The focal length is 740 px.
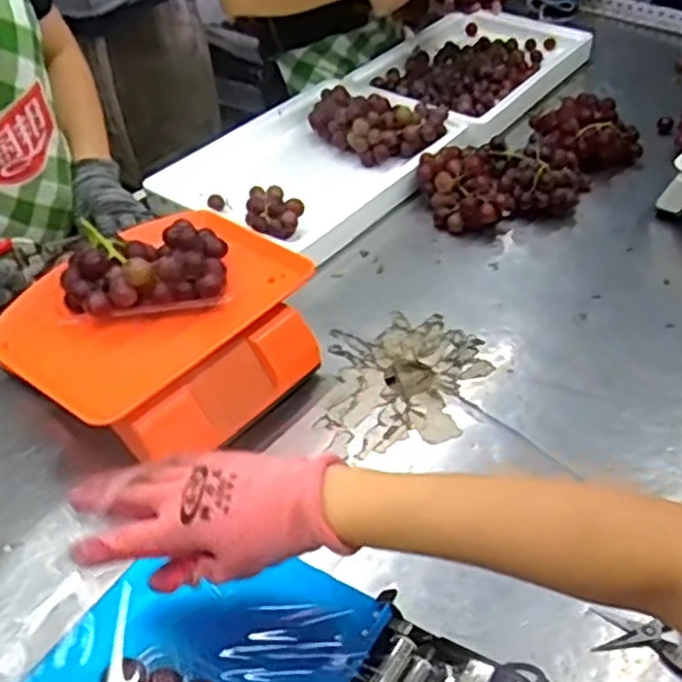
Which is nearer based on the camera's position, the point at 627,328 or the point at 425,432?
the point at 425,432

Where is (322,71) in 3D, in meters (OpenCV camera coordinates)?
(-0.030, -0.501, 1.444)

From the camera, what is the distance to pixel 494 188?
110.6 cm

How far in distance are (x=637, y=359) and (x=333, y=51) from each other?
0.868 m

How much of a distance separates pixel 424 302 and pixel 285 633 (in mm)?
597

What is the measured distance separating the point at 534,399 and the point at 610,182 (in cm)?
53.5

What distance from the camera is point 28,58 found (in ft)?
3.056

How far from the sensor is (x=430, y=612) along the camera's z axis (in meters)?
0.652

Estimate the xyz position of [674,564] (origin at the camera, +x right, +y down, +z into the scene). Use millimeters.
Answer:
(154, 103, 318)

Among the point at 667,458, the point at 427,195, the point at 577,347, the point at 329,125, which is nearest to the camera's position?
the point at 667,458

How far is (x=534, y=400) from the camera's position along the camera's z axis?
84.8 centimetres

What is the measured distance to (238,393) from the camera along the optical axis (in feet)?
2.643

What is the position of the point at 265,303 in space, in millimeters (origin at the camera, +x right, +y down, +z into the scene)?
(-82, -40, 847)

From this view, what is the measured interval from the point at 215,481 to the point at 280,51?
116.9 cm

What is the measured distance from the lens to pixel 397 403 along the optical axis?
2.788ft

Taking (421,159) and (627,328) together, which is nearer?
(627,328)

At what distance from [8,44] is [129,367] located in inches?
16.27

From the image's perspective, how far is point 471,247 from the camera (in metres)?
1.085

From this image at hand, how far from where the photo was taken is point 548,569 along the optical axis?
0.359 metres

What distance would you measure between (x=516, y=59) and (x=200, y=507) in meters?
1.365

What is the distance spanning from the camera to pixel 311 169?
3.997 ft

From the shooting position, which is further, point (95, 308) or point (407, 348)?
point (407, 348)

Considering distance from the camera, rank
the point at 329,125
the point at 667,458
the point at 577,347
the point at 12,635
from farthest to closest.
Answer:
the point at 329,125 > the point at 577,347 > the point at 667,458 > the point at 12,635
